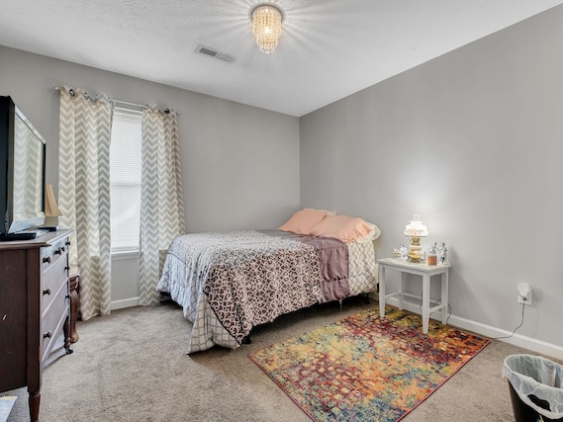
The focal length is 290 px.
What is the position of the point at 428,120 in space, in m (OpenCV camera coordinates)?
(1.45, -0.89, 2.81)

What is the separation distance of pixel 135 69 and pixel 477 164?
135 inches

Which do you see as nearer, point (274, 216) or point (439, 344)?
point (439, 344)

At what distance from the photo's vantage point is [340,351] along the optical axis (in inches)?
84.4

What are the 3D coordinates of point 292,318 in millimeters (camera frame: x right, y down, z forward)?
(110, 1036, 2824)

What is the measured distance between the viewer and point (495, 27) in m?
2.26

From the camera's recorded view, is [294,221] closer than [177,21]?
No

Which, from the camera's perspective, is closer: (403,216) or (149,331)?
(149,331)

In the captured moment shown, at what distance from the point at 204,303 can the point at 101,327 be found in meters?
1.24

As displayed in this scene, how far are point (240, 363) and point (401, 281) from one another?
5.85 ft

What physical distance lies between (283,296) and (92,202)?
2.12m

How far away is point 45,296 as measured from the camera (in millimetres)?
1554

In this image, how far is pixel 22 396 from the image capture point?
5.67 ft

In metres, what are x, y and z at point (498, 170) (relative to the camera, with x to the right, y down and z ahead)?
(1.77, -0.33, 2.32)

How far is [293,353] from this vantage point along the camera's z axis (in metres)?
2.13

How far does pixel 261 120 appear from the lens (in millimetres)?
4190

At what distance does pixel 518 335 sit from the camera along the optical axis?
2.18 metres

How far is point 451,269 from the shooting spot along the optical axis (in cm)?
264

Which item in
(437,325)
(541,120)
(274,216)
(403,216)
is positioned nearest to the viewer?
(541,120)

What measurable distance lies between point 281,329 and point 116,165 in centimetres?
244

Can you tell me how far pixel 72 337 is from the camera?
2.39m

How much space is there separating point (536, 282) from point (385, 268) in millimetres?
1170

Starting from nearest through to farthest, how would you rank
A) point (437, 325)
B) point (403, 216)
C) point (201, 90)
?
point (437, 325) → point (403, 216) → point (201, 90)
